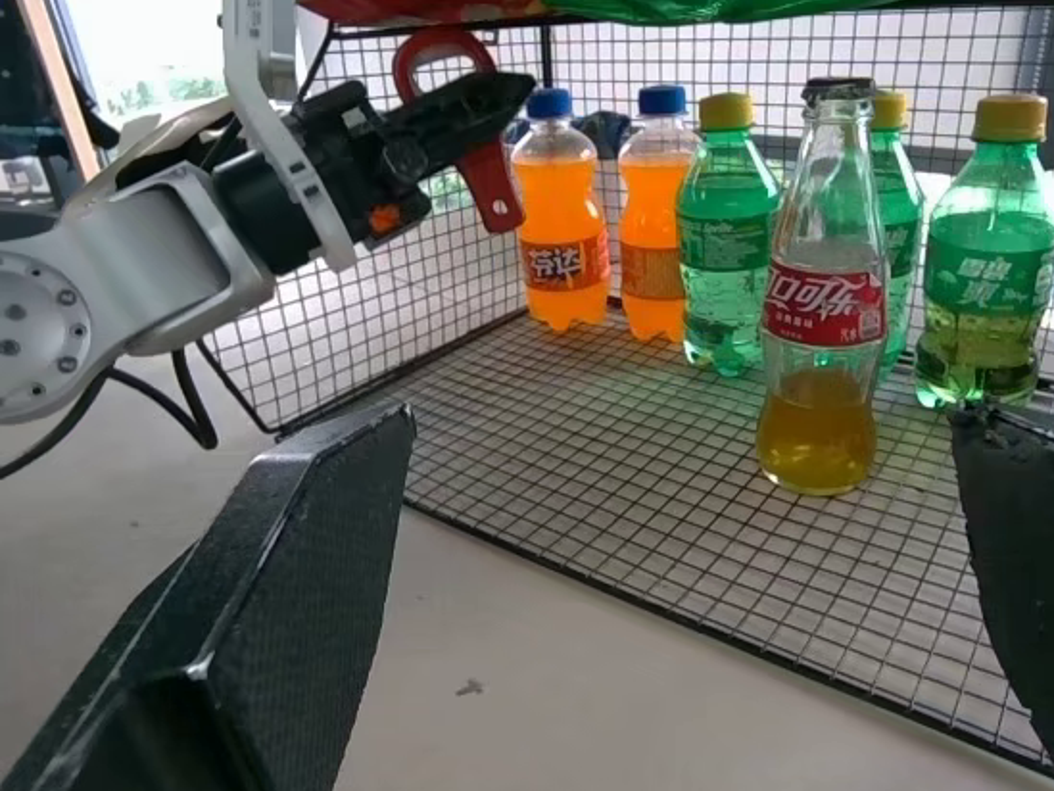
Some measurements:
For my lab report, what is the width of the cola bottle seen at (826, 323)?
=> About 4.5 centimetres.
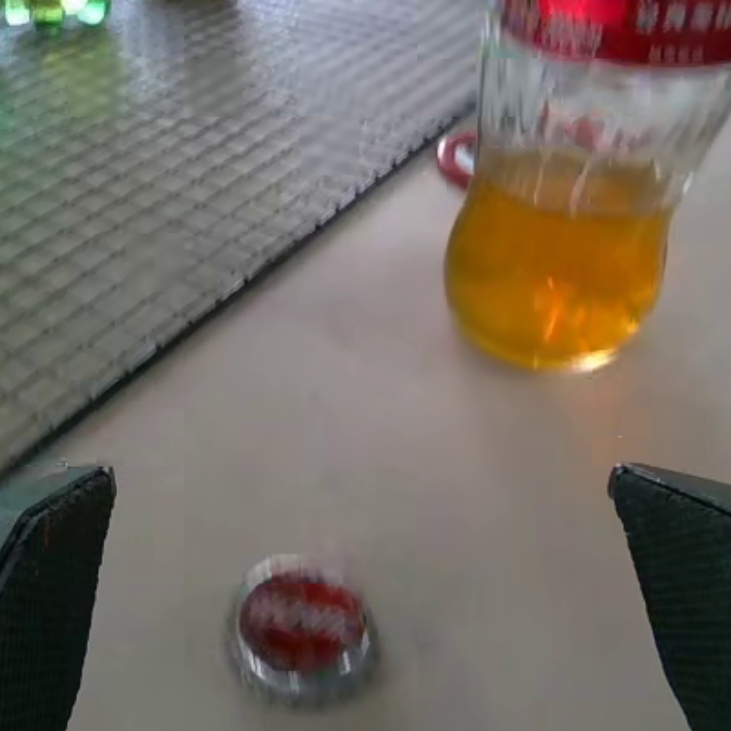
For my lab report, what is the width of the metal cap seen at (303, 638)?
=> About 2.7 centimetres.
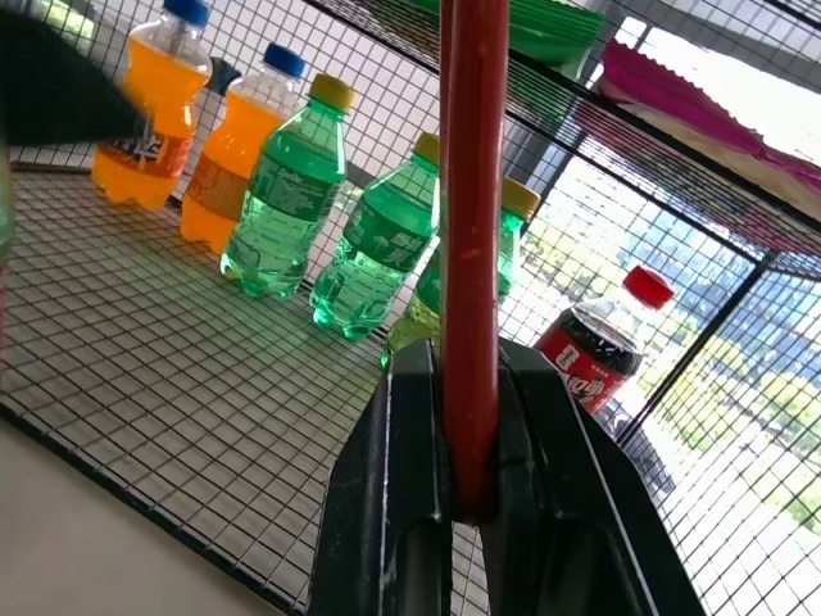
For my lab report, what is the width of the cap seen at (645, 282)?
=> About 2.9 centimetres.
